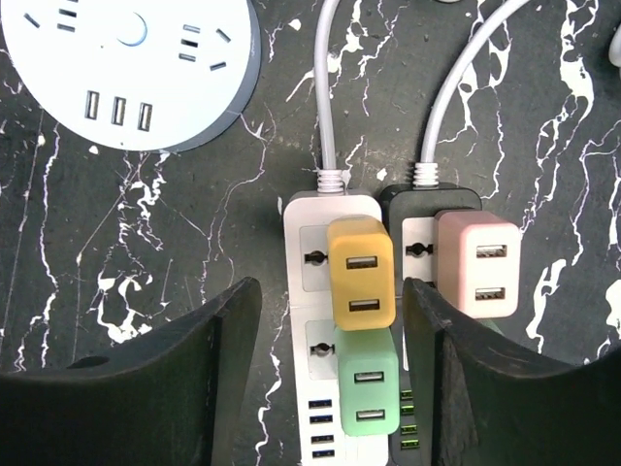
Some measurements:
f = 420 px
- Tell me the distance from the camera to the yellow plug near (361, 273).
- 17 cm.
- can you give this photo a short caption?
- gripper over colorful plugs and power strips
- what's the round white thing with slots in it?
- a round power outlet hub
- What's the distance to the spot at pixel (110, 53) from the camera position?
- 20 cm.
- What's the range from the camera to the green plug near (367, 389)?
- 17 cm.
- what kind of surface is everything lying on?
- it's all on a dark surface with a white marble-like vein pattern.
